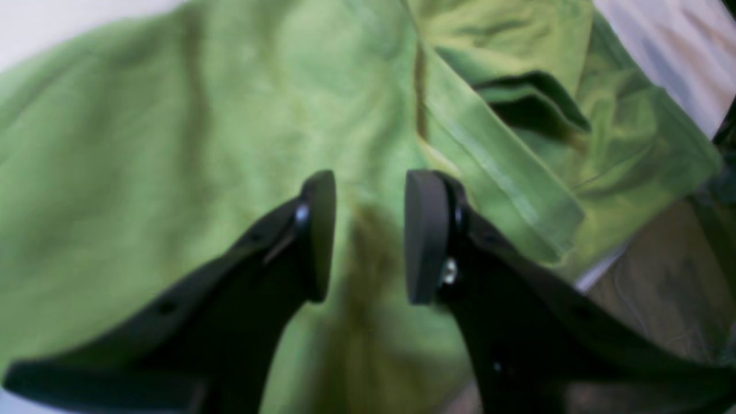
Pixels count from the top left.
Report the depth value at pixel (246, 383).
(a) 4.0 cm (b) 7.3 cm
(b) 7.3 cm
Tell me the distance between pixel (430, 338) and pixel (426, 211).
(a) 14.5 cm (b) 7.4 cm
(b) 7.4 cm
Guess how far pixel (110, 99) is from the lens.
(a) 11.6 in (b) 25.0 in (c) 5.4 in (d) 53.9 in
(c) 5.4 in
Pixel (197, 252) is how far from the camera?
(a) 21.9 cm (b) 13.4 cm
(b) 13.4 cm
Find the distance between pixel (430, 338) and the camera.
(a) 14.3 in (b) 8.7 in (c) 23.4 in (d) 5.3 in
(d) 5.3 in
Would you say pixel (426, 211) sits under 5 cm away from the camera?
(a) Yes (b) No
(b) No
